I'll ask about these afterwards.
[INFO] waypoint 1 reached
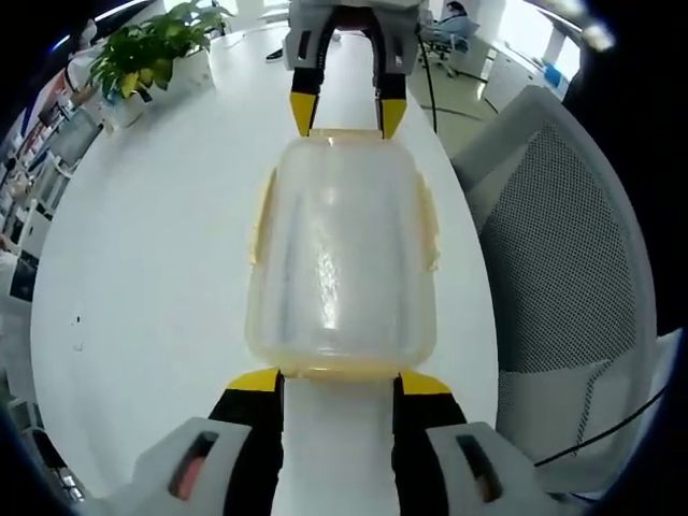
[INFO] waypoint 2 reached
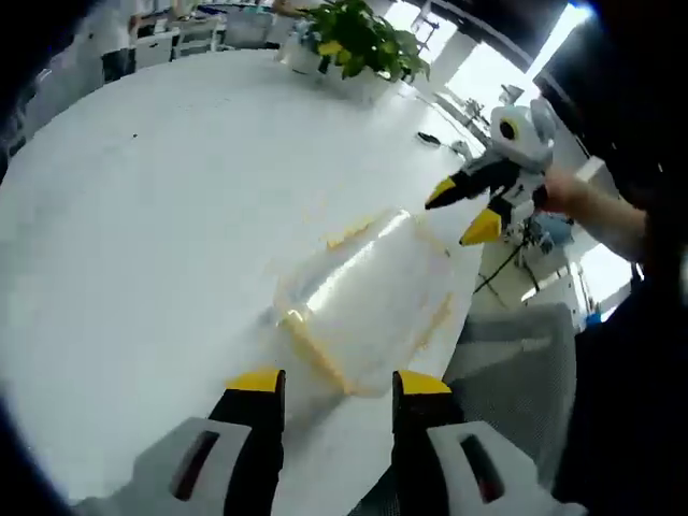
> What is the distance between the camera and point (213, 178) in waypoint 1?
around 25.4 centimetres
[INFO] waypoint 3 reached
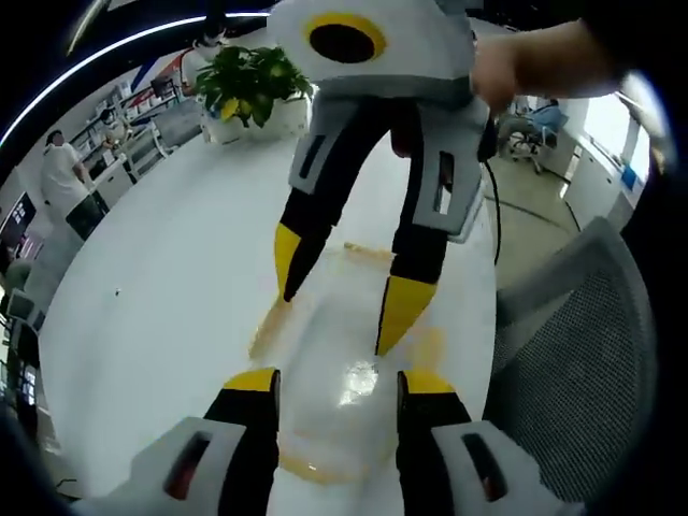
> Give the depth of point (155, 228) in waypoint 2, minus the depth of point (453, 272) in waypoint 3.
-7.7 centimetres
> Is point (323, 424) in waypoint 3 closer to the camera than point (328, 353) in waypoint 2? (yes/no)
no
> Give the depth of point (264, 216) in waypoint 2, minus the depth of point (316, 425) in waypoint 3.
7.9 centimetres
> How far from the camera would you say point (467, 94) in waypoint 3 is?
around 6.5 centimetres
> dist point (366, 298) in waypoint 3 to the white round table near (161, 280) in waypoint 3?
around 33.7 centimetres
